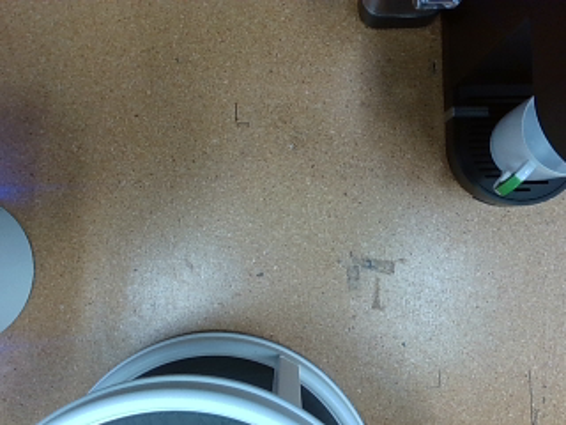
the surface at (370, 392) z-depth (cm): 51
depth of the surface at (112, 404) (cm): 33
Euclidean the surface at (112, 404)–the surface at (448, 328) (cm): 31
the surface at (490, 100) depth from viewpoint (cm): 49
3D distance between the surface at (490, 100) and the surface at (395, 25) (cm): 11
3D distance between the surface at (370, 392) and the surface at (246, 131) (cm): 27
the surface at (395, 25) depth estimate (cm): 51
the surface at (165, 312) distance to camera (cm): 52
